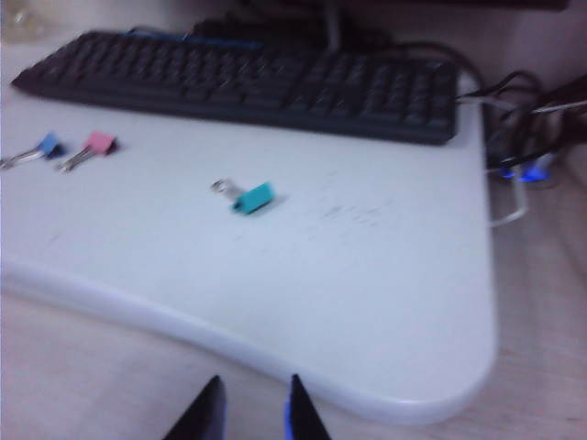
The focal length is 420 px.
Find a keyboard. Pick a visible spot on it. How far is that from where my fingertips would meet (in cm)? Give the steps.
Where the fingertips would meet: pixel (259, 380), depth ≈ 9.6 cm
Keyboard: pixel (194, 77), depth ≈ 41.3 cm
Forward = object depth - fingertip depth = 41.3 - 9.6 = 31.7 cm
Right of the fingertips ≈ -9.3 cm
Down from the fingertips ≈ -17.6 cm
Straight-line distance = √(forward² + right² + down²) = √(31.7² + (-9.3)² + (-17.6)²) = 37.4 cm
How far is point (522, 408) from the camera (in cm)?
23.3
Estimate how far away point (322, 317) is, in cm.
21.0
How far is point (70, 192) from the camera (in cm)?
29.5
